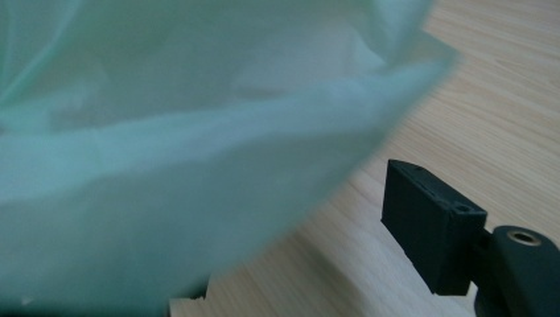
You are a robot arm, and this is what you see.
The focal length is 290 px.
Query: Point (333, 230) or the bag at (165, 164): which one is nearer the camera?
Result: point (333, 230)
